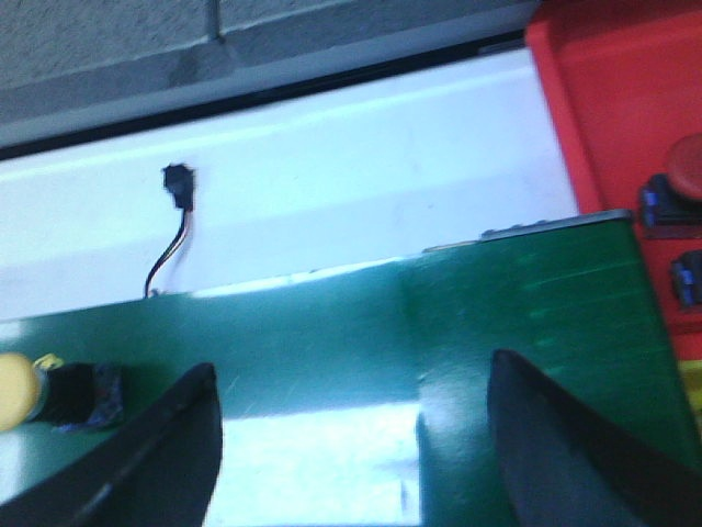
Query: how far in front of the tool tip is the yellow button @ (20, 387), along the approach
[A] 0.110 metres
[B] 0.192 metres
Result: [A] 0.110 metres
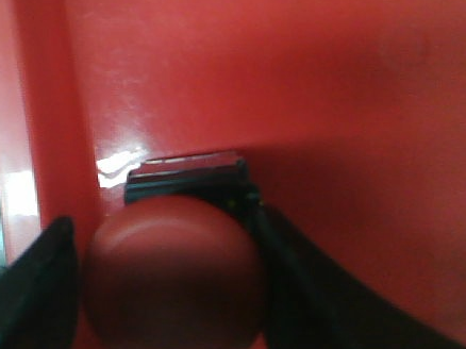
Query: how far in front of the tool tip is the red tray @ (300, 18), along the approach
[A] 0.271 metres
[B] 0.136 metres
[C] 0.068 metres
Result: [C] 0.068 metres
